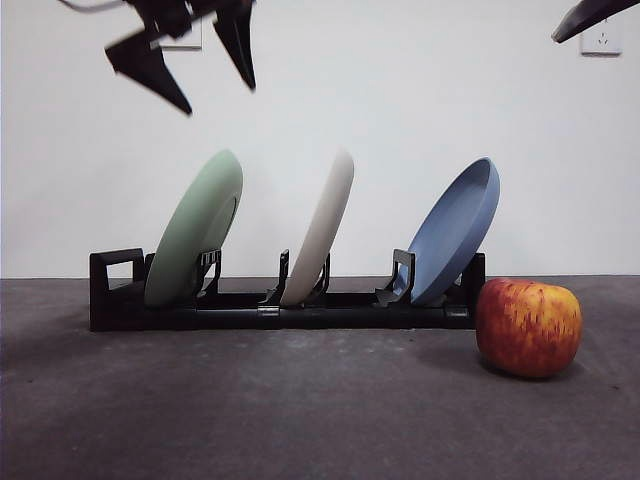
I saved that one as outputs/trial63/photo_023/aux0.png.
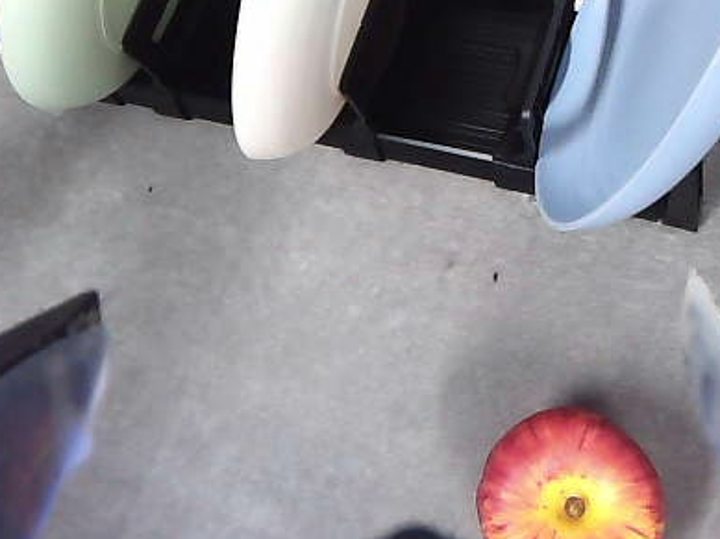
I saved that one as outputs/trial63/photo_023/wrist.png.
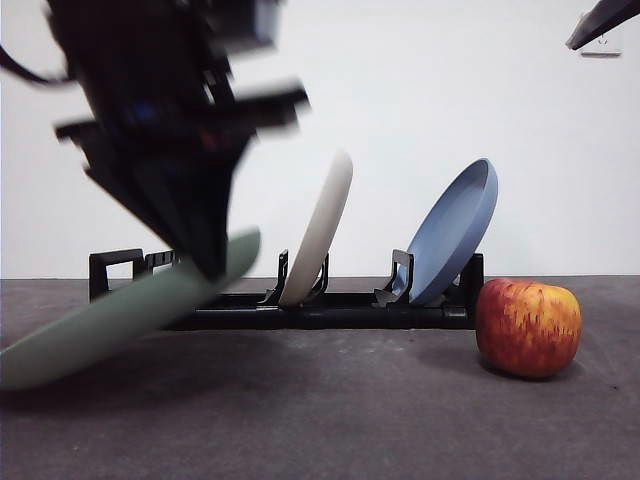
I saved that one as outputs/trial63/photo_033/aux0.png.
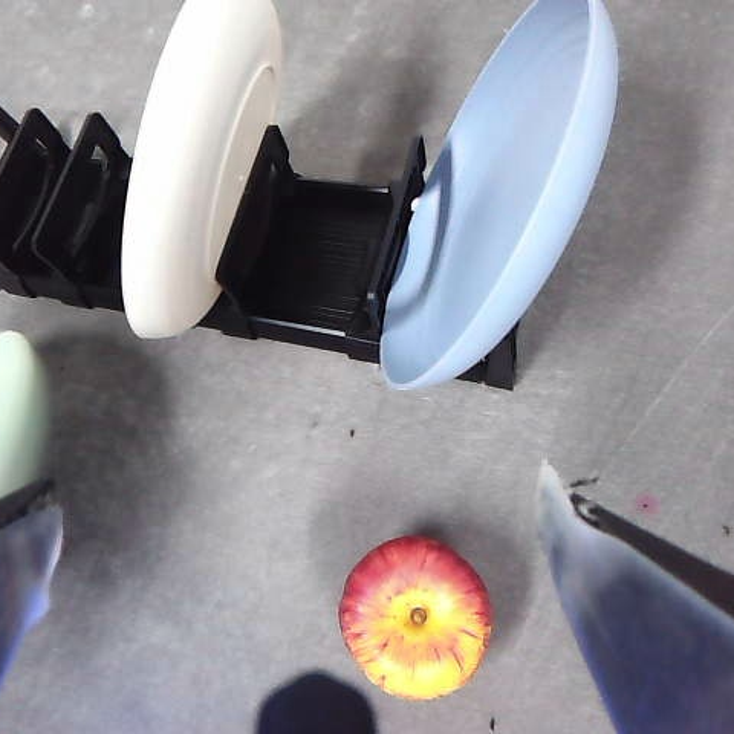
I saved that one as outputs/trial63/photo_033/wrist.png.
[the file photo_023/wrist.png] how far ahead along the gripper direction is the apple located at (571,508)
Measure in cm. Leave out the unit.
12.2

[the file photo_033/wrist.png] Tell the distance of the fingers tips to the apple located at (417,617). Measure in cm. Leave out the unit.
19.8

